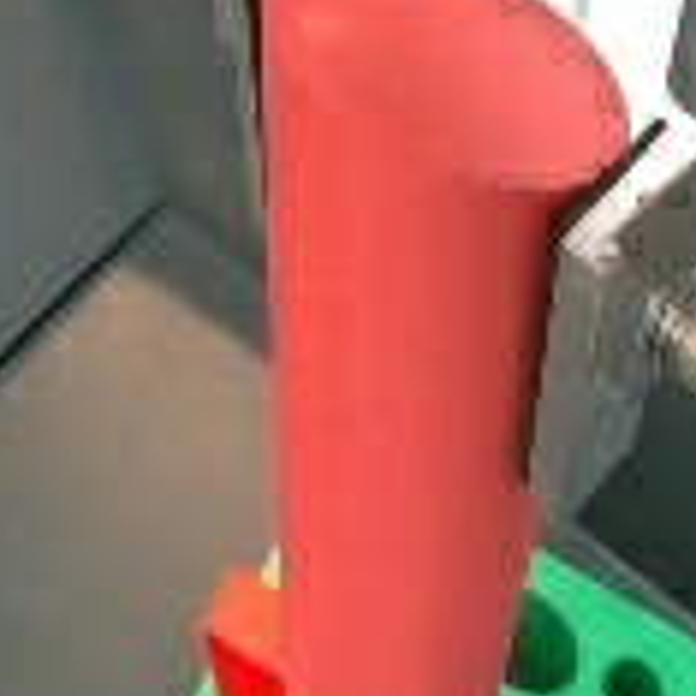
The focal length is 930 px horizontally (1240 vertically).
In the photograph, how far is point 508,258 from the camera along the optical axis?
0.121m

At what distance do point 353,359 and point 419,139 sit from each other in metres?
0.028

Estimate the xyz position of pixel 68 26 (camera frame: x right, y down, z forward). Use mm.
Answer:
(-170, -146, 593)

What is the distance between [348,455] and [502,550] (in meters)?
0.032

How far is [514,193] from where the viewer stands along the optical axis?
0.117 meters

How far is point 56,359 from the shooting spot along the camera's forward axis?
549 millimetres

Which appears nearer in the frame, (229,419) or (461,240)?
(461,240)

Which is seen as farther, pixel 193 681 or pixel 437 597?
pixel 193 681

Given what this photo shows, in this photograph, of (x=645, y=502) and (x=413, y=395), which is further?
(x=645, y=502)

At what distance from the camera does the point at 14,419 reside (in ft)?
1.727

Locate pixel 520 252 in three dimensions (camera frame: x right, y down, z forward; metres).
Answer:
(0.022, -0.009, 0.122)

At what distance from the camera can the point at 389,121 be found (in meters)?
0.120

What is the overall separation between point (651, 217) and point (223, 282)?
48.5cm

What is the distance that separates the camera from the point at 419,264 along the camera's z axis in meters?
0.123

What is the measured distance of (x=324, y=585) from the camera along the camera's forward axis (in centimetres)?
16.5

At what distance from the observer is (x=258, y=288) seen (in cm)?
57.9

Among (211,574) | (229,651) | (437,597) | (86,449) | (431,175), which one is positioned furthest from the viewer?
(86,449)

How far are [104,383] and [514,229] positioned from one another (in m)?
0.450

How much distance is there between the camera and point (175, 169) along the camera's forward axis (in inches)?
23.32

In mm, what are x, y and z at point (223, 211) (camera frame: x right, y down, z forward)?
(-75, -61, 578)

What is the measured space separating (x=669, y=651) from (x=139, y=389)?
30.7 centimetres

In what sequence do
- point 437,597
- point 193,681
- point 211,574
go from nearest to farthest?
point 437,597
point 193,681
point 211,574

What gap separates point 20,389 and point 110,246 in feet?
0.300
